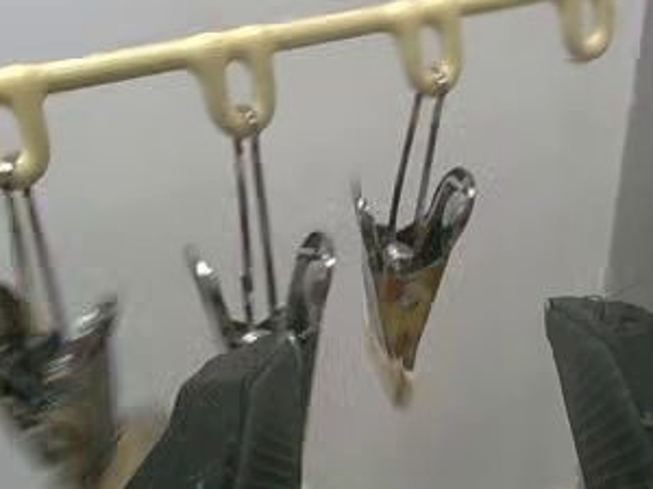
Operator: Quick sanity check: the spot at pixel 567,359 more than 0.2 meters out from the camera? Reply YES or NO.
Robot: NO.
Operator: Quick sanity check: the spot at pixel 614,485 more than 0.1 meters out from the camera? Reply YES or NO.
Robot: NO.
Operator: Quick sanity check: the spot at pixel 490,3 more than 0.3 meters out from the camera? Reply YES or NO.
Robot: NO.
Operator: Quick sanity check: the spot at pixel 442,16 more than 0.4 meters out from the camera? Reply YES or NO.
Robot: NO.
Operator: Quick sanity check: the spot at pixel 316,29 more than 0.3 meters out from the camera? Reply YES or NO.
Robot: NO.
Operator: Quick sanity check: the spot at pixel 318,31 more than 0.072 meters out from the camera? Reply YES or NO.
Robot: YES.
